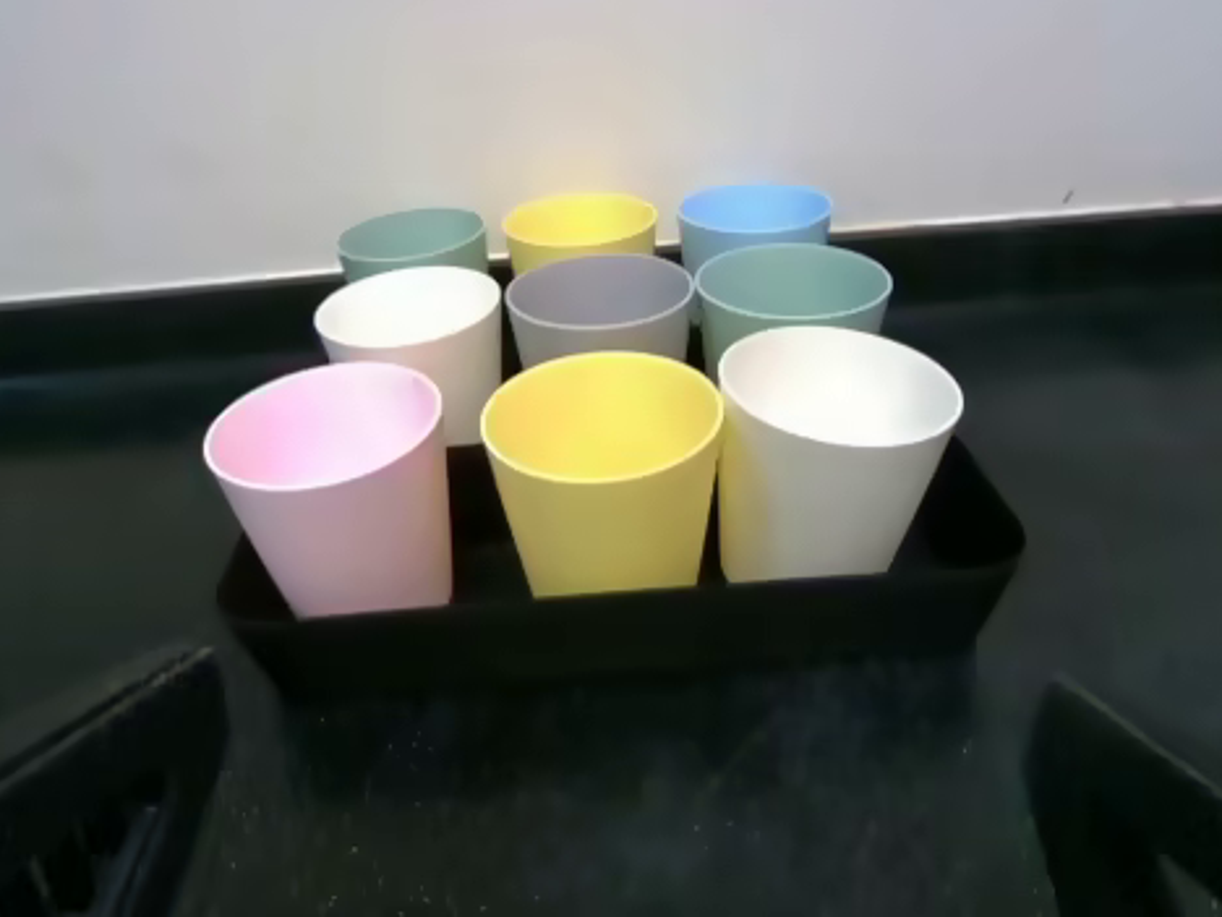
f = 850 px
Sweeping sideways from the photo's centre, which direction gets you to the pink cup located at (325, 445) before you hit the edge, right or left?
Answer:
Left
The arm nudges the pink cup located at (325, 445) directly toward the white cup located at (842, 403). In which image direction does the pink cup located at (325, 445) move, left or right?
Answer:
Right
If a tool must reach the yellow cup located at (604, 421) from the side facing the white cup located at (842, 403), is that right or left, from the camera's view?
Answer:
Right
